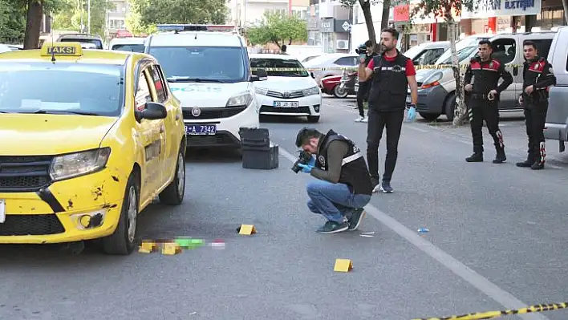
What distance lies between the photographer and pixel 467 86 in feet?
46.5

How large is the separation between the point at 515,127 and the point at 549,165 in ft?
23.1

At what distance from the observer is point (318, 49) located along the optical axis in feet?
188

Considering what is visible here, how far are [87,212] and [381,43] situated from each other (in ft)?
16.8

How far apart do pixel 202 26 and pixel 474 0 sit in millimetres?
12832

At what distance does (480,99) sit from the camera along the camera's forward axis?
14047mm

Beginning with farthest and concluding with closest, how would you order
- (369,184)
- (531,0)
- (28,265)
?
(531,0) → (369,184) → (28,265)

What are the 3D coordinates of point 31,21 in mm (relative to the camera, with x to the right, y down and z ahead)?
(-10182, -5601, 37500)

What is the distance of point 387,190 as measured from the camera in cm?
1076

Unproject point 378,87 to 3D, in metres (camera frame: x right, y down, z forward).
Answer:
(1.08, -0.84, 10.65)

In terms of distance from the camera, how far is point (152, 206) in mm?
9602

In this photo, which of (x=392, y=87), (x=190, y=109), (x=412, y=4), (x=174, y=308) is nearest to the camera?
(x=174, y=308)

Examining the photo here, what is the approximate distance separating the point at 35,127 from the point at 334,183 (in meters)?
2.61

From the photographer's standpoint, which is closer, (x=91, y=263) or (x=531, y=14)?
(x=91, y=263)

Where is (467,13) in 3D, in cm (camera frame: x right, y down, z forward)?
(723, -579, 3662)

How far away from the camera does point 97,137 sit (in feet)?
22.4

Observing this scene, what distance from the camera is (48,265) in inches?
267

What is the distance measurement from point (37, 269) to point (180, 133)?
3305 mm

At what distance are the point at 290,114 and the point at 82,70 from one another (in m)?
12.7

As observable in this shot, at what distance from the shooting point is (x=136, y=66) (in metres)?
8.43

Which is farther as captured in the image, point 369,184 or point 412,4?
point 412,4

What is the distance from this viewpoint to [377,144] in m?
10.6

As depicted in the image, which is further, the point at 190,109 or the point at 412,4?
the point at 412,4
